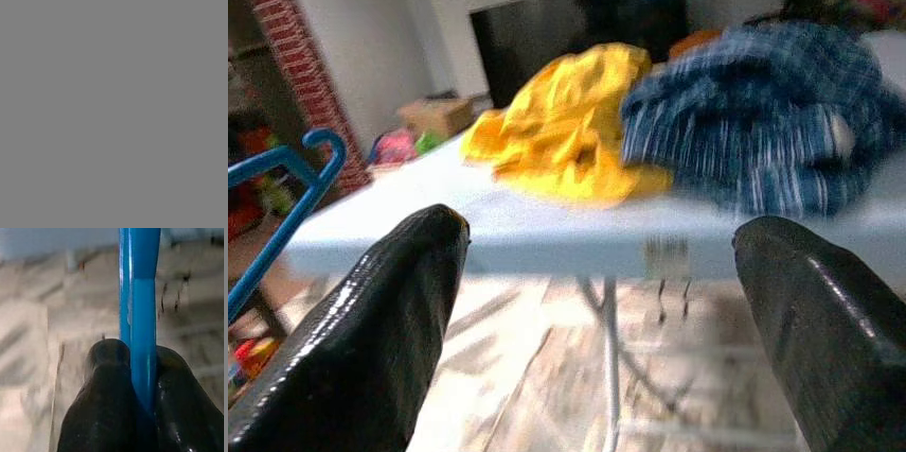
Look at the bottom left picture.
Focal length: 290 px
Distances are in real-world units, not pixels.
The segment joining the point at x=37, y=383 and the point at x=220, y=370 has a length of 27.1 inches.
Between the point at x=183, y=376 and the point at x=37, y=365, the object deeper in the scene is the point at x=37, y=365.
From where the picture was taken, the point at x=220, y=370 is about 36.0 inches away.
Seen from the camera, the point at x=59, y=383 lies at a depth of 44.6 inches.
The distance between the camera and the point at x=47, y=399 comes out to 42.3 inches.
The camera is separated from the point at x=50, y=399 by 42.2 inches.
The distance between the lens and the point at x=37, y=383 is 45.0 inches.
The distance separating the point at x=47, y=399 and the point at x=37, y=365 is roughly 8.1 inches.
